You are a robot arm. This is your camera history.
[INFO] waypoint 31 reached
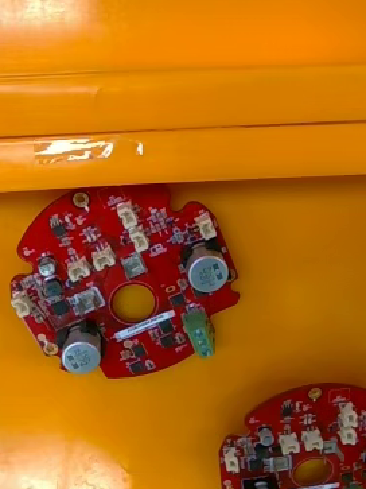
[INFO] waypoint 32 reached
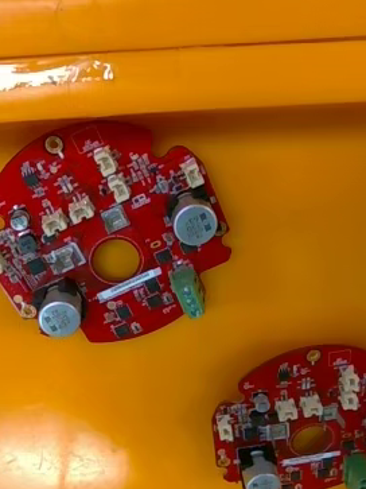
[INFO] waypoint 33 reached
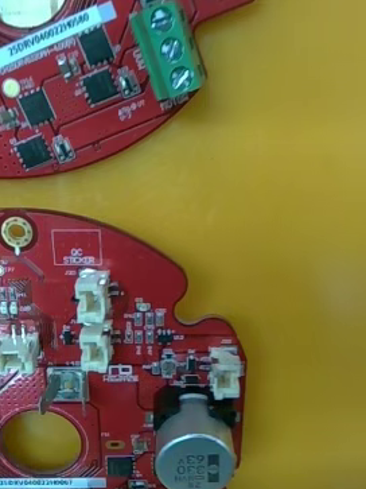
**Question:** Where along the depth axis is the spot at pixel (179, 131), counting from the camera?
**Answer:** 115mm.

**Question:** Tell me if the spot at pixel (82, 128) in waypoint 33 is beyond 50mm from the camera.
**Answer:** Yep.

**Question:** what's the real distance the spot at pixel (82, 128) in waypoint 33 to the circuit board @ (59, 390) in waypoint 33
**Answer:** 56mm.

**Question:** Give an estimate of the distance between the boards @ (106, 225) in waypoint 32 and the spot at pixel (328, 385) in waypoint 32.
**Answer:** 119mm.

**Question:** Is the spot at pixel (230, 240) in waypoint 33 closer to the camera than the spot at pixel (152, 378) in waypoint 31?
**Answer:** Yep.

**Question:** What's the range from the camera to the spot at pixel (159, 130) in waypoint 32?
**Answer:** 203mm.

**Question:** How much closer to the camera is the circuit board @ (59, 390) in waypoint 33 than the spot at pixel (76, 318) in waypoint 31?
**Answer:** 111mm.

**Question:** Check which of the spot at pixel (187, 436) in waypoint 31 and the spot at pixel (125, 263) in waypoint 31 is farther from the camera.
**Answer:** The spot at pixel (187, 436) in waypoint 31.

